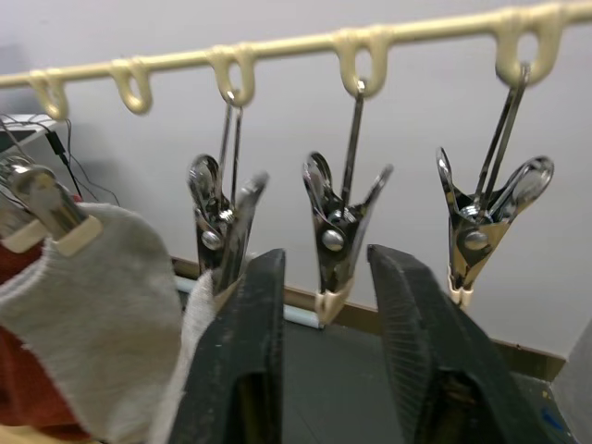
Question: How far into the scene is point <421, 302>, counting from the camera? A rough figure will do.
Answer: About 7 centimeters.

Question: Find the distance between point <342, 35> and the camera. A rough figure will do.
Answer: It's 16 centimeters away.

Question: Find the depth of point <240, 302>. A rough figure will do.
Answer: The depth is 7 centimeters.

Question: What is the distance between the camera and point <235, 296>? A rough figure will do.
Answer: Estimated at 8 centimeters.

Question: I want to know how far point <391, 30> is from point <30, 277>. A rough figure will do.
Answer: It comes to 20 centimeters.

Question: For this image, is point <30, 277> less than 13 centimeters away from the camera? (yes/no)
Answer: no

